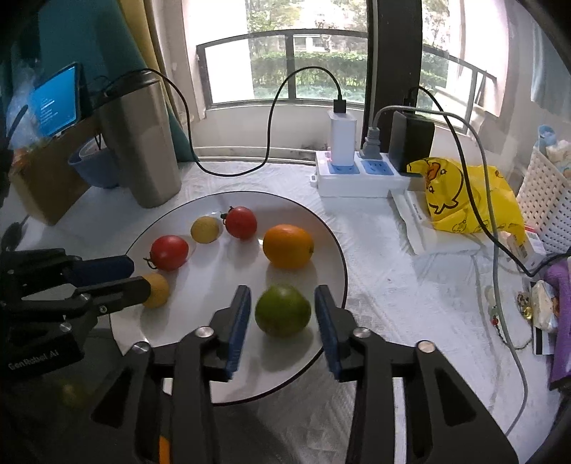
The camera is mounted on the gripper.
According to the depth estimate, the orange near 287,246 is 14.9 cm from the camera.
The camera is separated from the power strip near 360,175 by 21.9 cm.
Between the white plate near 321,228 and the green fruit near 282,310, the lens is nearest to the green fruit.
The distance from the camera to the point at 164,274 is 16.7 cm.
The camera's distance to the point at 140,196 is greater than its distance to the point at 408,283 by 8.4 cm.
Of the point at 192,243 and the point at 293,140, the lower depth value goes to the point at 192,243.
